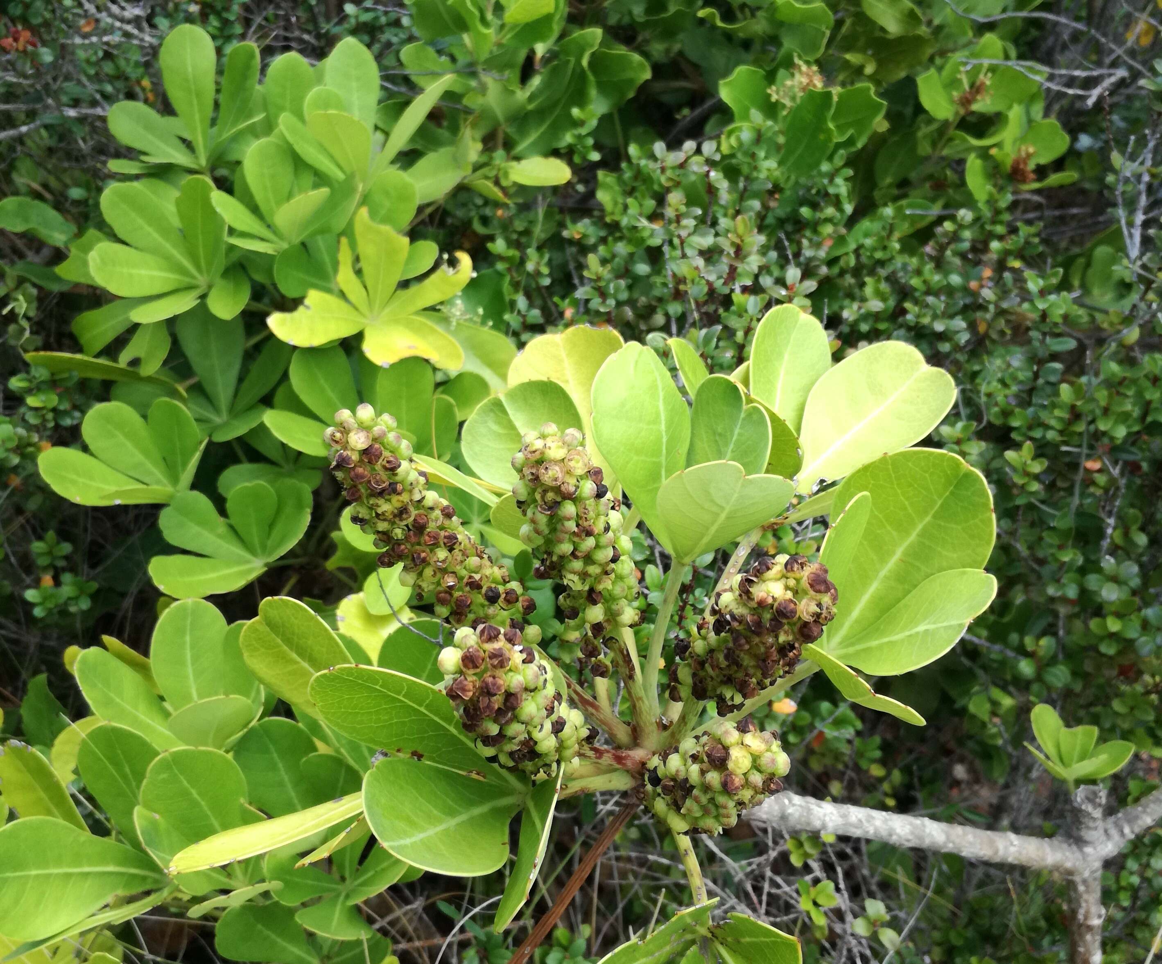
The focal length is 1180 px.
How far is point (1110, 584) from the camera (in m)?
0.675
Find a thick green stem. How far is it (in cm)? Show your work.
Position in the image: (661, 635)
Edge pixels: (651, 716), (675, 563)
Apparent span = √((675 - 651)² + (716 - 563)²) = 155 px
Real span ≈ 6.1 cm
Distance from the camera = focal length × real span / apparent span = 1180 × 6.1 / 155 = 46.4 cm
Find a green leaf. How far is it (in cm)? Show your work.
Position in the image: (401, 718)
Edge pixels: (315, 678), (522, 780)
Apparent span = √((522 - 315)² + (780 - 678)²) = 231 px
Real span ≈ 8.0 cm
Distance from the camera = focal length × real span / apparent span = 1180 × 8.0 / 231 = 40.9 cm
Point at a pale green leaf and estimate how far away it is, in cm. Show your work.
Position in the image: (871, 409)
Edge pixels: (799, 479), (933, 367)
Apparent span = √((933 - 799)² + (479 - 367)²) = 175 px
Real span ≈ 7.4 cm
Distance from the camera = focal length × real span / apparent span = 1180 × 7.4 / 175 = 49.9 cm
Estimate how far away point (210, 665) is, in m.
0.582
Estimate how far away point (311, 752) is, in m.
0.543
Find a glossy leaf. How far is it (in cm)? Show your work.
Position in the image: (909, 532)
Edge pixels: (825, 647), (962, 460)
Apparent span = √((962 - 825)² + (647 - 460)²) = 232 px
Real span ≈ 8.8 cm
Distance from the camera = focal length × real span / apparent span = 1180 × 8.8 / 232 = 44.8 cm
